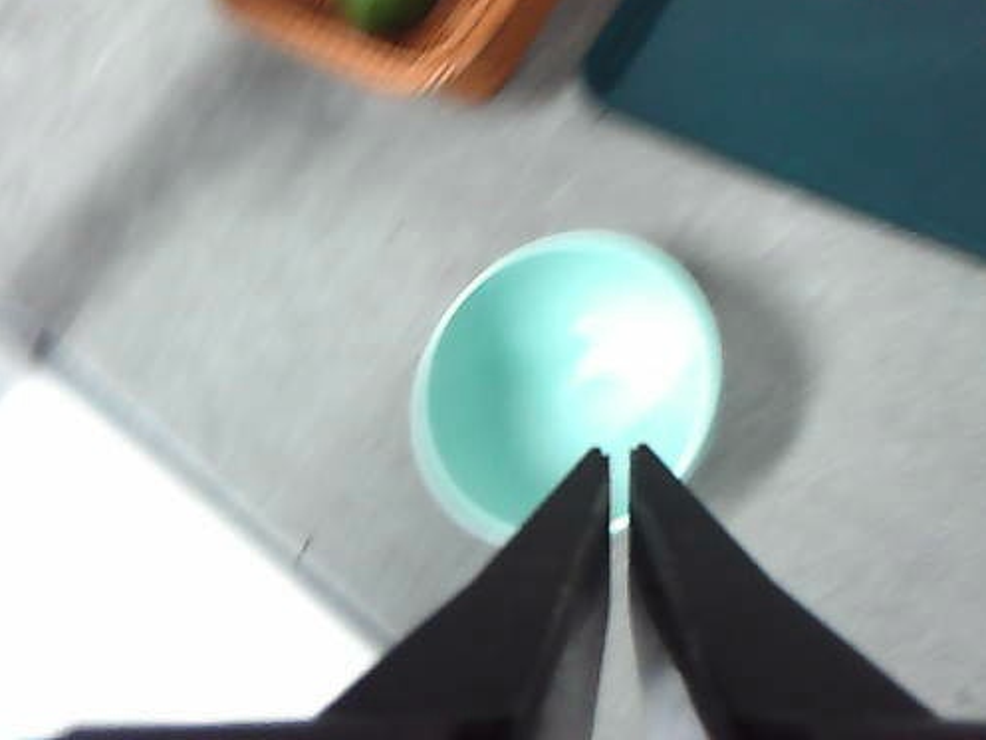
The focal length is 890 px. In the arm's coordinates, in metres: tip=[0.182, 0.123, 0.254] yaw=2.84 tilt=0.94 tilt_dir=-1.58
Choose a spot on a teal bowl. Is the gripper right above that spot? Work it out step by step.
Teal bowl: at (566, 379)
Spot straight below the gripper: (855, 658)
Gap right in the picture ≈ -0.108 m
Gap up in the picture ≈ 0.112 m
Picture right, in the arm's axes = (cos(yaw), sin(yaw)) = (cos(2.84), sin(2.84)) = (-0.955, 0.297)
Picture up, in the arm's axes = (-sin(yaw), cos(yaw)) = (-0.297, -0.955)
Move = gap right × picture right + gap up × picture up = -0.108 × (-0.955, 0.297) + 0.112 × (-0.297, -0.955) = (0.070, -0.139) m
Target = tip + move = (0.182, 0.123) + (0.070, -0.139) = (0.252, -0.016) m
Length of the move = √(0.070² + (-0.139)²) = 0.156 m
Lined up (within 0.02 m)? 0.156 ≥ 0.02, so no
